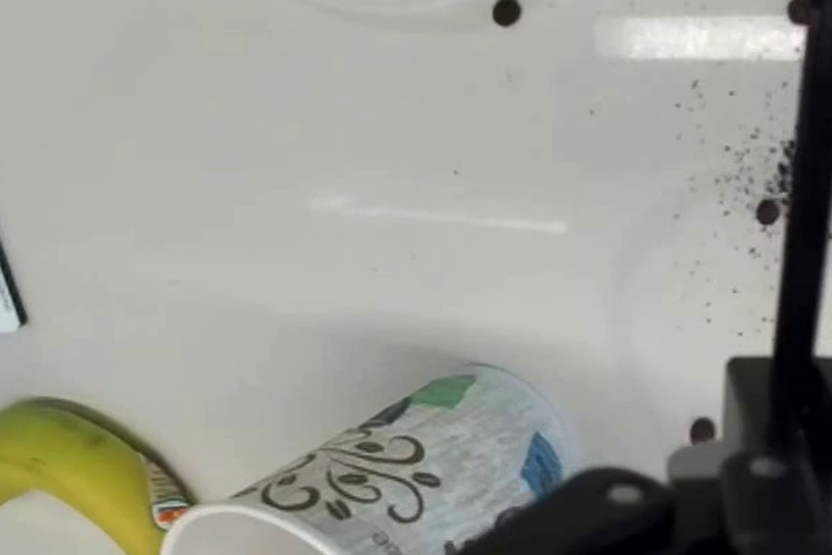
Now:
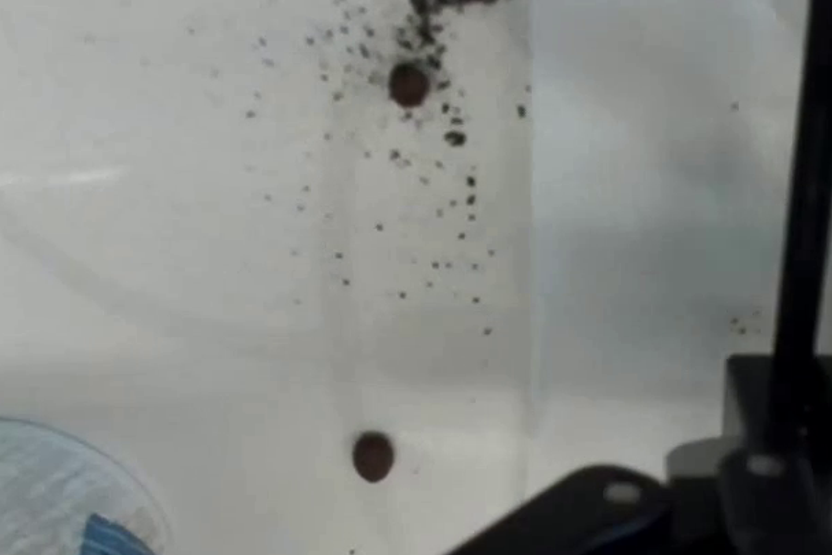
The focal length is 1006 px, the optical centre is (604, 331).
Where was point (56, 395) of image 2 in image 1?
[529, 359]
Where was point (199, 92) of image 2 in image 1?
[650, 200]
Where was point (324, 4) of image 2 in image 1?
[729, 163]
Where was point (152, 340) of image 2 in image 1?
[590, 336]
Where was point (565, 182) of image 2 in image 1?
out of view
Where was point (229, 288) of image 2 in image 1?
[641, 312]
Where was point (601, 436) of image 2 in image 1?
out of view
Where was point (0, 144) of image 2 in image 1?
[540, 213]
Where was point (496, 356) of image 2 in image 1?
hidden
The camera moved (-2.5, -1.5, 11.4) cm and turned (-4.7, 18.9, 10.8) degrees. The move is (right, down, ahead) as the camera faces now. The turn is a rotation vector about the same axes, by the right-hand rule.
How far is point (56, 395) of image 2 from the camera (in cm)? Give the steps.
Match in image 1: (529, 359)
Lens distortion: small
Corrected for the turn = (529, 359) rotated by (4.7, -18.9, -10.8) degrees = (175, 323)
Shift in x = 175 - 56 = 119 px
Pixels from centre = 175 - 604 = -429 px
Depth = (focal length * move right - pixels from centre * move ahead) / shift = (1006 * (-2.5) - (-429) * 11.4) / 119 = (-2515 - (-4890.6)) / 119 = 2375.6 / 119 = 20.0 cm
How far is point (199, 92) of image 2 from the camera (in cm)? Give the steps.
Match in image 1: (650, 200)
Lens distortion: small
Corrected for the turn = (650, 200) rotated by (4.7, -18.9, -10.8) degrees = (274, 133)
Shift in x = 274 - 199 = 75 px
Pixels from centre = 274 - 604 = -330 px
Depth = (focal length * move right - pixels from centre * move ahead) / shift = (1006 * (-2.5) - (-330) * 11.4) / 75 = (-2515 - (-3762)) / 75 = 1247 / 75 = 16.6 cm
